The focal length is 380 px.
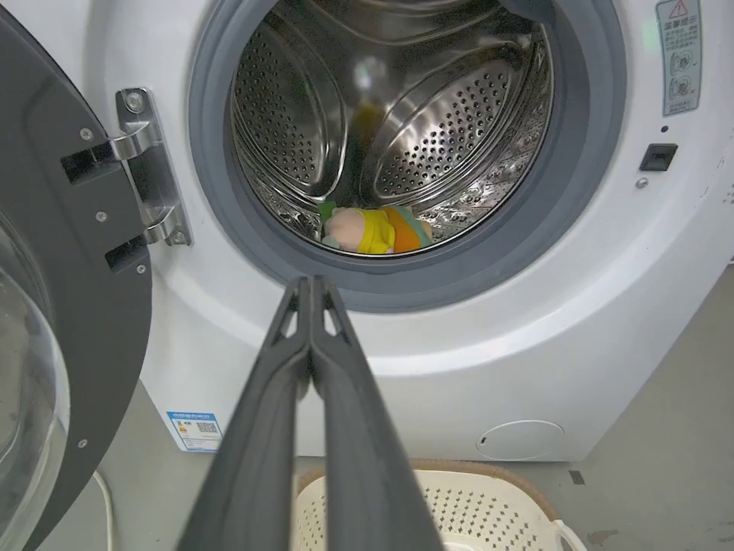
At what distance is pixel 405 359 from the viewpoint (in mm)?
447

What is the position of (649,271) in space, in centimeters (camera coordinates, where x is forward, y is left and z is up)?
(36.1, -25.1, 0.4)

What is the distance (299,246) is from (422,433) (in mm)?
305

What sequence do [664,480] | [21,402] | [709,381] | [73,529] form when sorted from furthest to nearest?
1. [709,381]
2. [664,480]
3. [73,529]
4. [21,402]

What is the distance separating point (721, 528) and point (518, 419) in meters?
0.339

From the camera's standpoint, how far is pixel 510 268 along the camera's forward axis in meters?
0.376

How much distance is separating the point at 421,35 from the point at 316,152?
256 millimetres

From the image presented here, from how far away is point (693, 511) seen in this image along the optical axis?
56.4 centimetres

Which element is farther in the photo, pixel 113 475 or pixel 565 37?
pixel 113 475

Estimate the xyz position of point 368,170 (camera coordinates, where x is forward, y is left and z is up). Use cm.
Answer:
(71.7, -0.1, 20.1)

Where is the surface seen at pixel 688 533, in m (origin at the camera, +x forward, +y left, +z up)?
(0.540, -0.436, -0.351)

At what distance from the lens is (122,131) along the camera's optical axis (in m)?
0.273

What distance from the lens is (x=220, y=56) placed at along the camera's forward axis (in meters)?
0.250

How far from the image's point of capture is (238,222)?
33.4 cm

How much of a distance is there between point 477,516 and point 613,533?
0.705 feet

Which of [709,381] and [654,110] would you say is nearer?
[654,110]

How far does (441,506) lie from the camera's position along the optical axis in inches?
18.97

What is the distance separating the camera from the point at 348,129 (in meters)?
0.671

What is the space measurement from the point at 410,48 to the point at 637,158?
413mm

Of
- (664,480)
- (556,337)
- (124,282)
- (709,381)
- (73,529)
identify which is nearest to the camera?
(124,282)

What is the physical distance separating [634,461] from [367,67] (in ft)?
2.468

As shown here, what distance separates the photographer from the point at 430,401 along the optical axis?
47.6 centimetres
